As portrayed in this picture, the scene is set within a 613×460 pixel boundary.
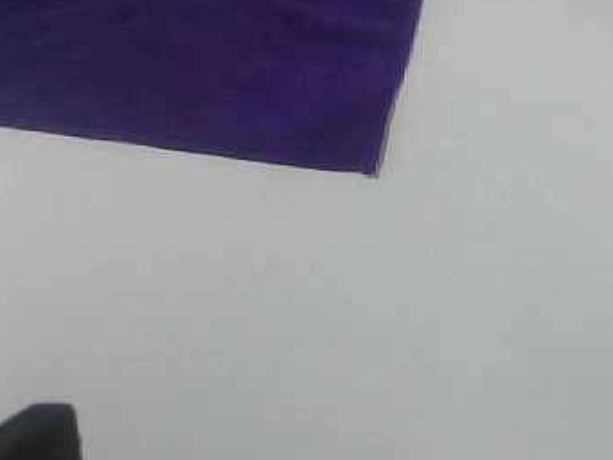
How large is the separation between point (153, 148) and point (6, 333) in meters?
0.11

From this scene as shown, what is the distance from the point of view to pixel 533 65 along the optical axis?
0.44 metres

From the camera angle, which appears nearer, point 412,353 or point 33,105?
point 412,353

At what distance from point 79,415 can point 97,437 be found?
0.041ft

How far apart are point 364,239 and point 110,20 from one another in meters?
0.19

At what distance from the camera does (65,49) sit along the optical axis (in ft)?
1.59

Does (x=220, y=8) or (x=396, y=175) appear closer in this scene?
(x=396, y=175)

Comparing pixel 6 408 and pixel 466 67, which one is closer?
pixel 6 408

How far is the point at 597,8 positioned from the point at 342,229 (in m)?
0.19

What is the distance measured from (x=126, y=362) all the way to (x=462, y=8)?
0.816 feet

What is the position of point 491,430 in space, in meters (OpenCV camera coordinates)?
(0.072, 0.078, 0.343)

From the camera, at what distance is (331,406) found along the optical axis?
0.36 metres

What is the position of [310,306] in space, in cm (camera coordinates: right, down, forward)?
(0.2, 3.3, 38.5)

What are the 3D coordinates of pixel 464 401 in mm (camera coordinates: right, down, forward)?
(62, 68, 351)

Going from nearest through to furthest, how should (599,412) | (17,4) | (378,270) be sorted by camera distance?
1. (599,412)
2. (378,270)
3. (17,4)

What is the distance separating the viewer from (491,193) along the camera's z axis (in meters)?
0.40

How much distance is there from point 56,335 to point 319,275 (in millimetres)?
112

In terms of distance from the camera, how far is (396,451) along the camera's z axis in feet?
1.13

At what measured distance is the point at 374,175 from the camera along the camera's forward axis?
418mm

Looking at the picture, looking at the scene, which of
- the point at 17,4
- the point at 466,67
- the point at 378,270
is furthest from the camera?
the point at 17,4

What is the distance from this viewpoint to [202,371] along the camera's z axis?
375 mm

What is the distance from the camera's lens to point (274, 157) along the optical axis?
1.414 feet

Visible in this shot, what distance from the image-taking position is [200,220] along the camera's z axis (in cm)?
41.7
